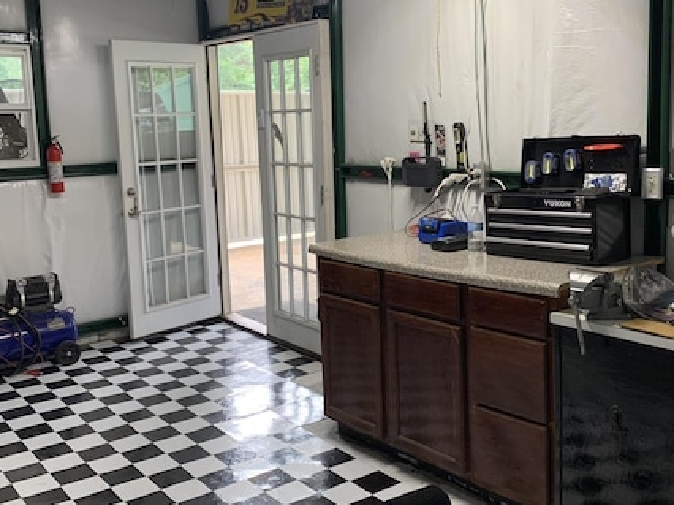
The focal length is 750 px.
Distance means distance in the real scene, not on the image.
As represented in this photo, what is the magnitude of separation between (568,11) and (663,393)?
5.78ft

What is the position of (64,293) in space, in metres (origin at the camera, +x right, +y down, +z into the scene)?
(-1.94, 0.29, 5.51)

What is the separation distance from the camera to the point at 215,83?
19.3ft

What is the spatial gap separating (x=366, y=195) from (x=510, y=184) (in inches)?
44.5

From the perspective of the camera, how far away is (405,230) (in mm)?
4108

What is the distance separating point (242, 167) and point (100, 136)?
355 centimetres

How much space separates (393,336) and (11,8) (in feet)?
11.8

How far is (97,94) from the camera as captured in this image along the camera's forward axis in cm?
549

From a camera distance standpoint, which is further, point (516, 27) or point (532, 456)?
point (516, 27)

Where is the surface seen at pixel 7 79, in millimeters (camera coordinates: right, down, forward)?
(-2210, -1161, 5176)

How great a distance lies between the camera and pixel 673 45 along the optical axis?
9.36ft

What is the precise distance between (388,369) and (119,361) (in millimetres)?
2473

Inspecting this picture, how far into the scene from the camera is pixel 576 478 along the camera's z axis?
102 inches

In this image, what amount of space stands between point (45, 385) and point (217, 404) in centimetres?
120

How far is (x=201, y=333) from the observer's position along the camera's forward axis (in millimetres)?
5743

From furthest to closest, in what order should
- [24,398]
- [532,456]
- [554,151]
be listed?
1. [24,398]
2. [554,151]
3. [532,456]

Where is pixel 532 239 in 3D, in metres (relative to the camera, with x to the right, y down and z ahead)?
(0.81, -0.05, 3.07)

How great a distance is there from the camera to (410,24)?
4.08 m

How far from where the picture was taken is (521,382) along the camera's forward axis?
2776mm

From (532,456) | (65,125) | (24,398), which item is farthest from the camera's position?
(65,125)

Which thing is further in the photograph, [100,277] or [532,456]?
[100,277]

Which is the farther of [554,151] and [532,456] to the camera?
[554,151]

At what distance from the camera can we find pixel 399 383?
3342mm
